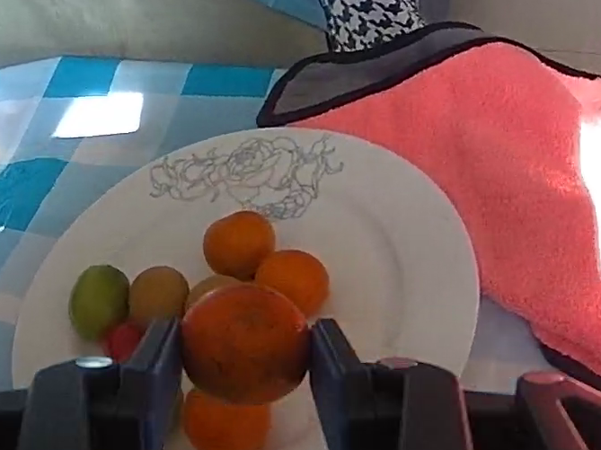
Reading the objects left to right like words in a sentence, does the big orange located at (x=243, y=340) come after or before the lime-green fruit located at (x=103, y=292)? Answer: after
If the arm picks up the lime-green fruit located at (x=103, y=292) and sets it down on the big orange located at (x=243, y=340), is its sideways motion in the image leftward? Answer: no
